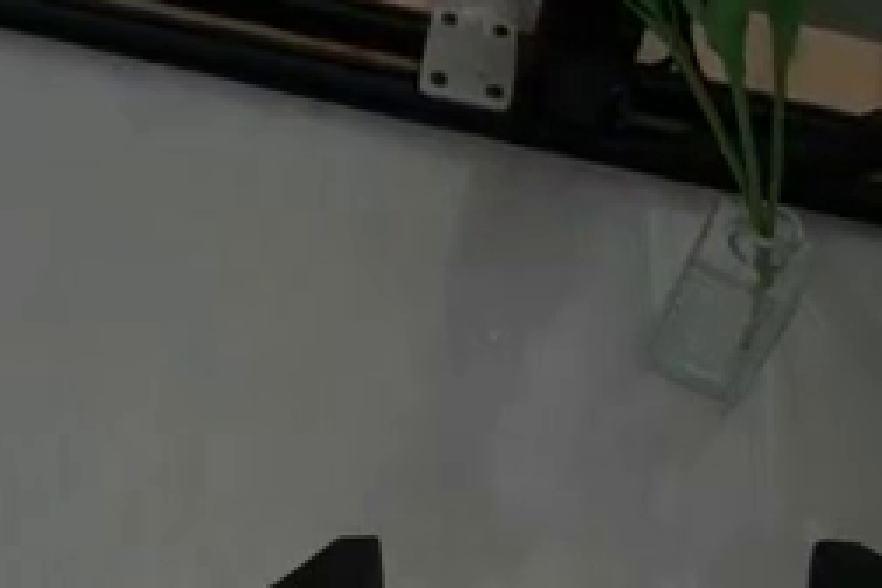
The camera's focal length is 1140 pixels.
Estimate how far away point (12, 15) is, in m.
0.59
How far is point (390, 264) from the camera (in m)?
0.56
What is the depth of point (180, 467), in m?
0.47
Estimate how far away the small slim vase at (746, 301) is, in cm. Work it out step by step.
True size ≈ 5.4 cm
Edge pixels: (683, 270), (789, 323)
Apparent size = √((789 − 683)² + (323 − 270)²) = 119 px
Distance from the camera = focal length × true size / apparent size = 1140 × 5.4 / 119 = 51.7 cm
